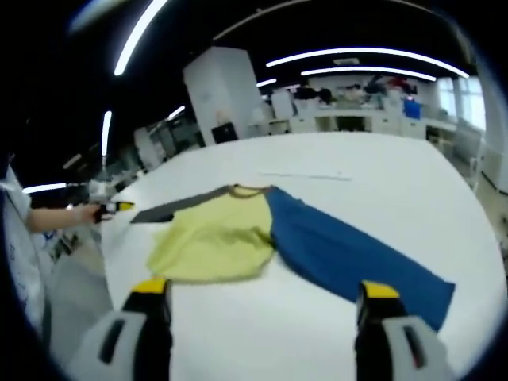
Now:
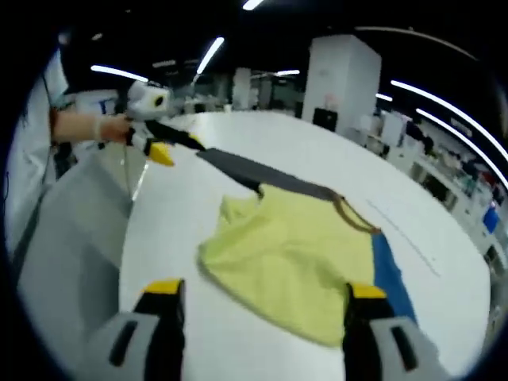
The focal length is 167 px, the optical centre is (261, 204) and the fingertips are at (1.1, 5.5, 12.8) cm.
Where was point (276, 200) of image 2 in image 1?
[185, 215]
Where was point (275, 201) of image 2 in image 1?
[185, 216]
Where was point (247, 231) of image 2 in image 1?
[171, 241]
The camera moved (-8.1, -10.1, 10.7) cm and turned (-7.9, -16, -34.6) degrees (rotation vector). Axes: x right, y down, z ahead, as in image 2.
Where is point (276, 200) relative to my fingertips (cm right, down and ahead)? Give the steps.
In image 1: (185, 215)
Lens distortion: too large to triangulate
Depth ≈ 33.0 cm
Right of the camera ≈ 3.1 cm
Down from the camera ≈ -0.9 cm
Offset = (right, down, depth) − fingertips = (3.1, -0.9, 33.0) − (1.1, 5.5, 12.8) = (2.0, -6.4, 20.2) cm
Between the fingers? no
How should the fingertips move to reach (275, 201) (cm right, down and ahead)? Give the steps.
In image 1: (185, 216)
Lens distortion: too large to triangulate
Depth ≈ 32.4 cm
Right of the camera = (x − centre x) × depth / focal length = (275 − 261) × 32.4 / 167 = 2.7 cm
Down from the camera = (y − centre y) × depth / focal length = (201 − 204) × 32.4 / 167 = -0.6 cm
Offset = (right, down, depth) − fingertips = (2.7, -0.6, 32.4) − (1.1, 5.5, 12.8) = (1.6, -6.1, 19.6) cm
Between the fingers? no
